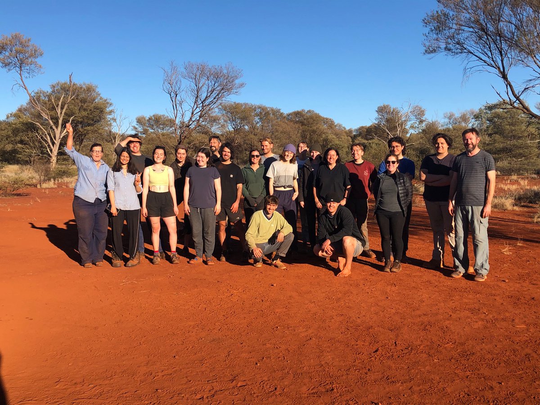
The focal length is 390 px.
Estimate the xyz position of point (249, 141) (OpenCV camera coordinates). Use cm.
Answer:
(-174, -525, 3381)

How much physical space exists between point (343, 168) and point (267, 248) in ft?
5.59

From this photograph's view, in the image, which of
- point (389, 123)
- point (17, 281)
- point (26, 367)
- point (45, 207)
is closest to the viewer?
point (26, 367)

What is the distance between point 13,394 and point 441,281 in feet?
15.9

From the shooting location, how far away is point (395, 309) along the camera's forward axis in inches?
173

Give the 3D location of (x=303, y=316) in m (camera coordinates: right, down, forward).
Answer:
(0.36, 1.24, 4.22)

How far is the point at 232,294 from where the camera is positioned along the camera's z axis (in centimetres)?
494

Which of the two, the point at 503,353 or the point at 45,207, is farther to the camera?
the point at 45,207

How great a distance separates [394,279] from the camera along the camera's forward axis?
5.40m

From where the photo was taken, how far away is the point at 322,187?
6082 millimetres

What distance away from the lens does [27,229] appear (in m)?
8.36

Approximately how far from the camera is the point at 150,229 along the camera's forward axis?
27.3 ft

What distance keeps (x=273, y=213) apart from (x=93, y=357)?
10.7ft

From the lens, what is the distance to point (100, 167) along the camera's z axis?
596 centimetres

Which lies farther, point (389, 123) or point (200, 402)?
point (389, 123)

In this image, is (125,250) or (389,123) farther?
(389,123)

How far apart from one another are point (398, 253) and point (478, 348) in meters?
2.35

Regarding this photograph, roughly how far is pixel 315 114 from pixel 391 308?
43.0 meters

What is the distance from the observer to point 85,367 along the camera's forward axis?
3.22 metres

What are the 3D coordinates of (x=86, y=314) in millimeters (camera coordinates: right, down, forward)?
(-2045, 1244, 4332)

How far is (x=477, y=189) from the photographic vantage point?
5168 millimetres

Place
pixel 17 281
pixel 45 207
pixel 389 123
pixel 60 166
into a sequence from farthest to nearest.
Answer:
pixel 389 123 > pixel 60 166 > pixel 45 207 > pixel 17 281

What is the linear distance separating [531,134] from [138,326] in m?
26.9
